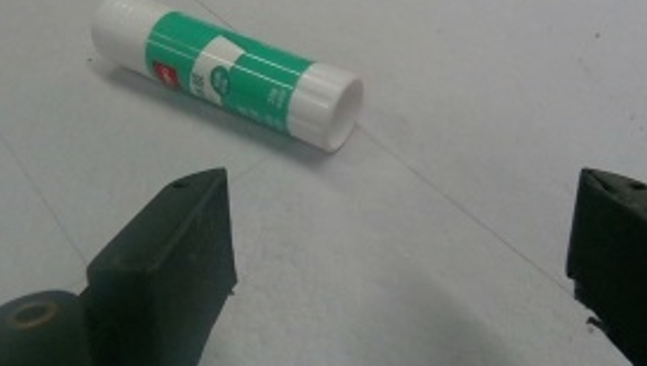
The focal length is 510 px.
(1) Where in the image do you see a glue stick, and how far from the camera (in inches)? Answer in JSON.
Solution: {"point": [226, 71], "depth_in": 6.4}
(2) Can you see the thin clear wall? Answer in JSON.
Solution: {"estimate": false}
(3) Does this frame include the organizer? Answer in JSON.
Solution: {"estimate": false}
